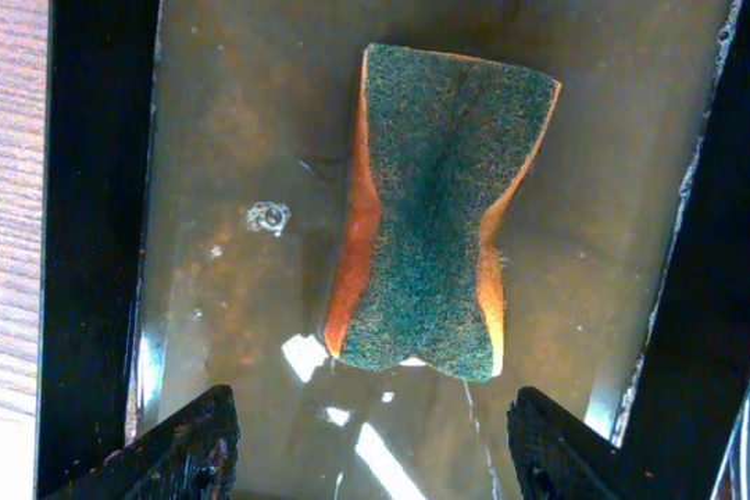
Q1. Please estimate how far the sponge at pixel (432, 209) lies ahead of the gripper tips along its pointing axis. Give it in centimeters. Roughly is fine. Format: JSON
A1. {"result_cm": 4}

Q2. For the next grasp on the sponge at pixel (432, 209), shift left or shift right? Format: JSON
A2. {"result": "right"}

